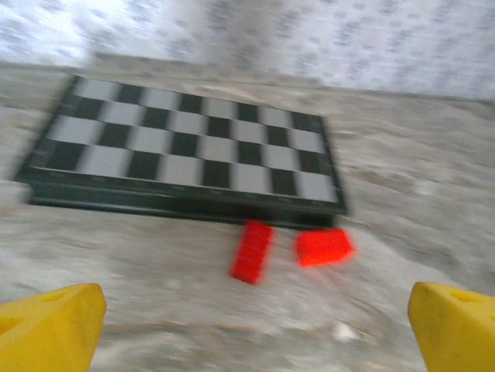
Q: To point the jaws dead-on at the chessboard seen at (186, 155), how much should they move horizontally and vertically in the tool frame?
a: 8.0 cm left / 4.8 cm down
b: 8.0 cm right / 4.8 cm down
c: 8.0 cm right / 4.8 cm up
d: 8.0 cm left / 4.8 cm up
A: a
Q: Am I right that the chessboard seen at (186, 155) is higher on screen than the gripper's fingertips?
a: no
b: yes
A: b
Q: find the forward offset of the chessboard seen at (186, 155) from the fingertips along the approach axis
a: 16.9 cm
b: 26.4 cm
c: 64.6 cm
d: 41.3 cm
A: b
